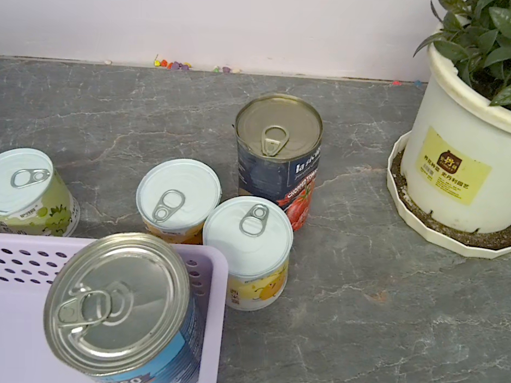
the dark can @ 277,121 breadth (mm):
67
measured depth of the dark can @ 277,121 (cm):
31.2
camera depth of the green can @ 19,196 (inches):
12.9
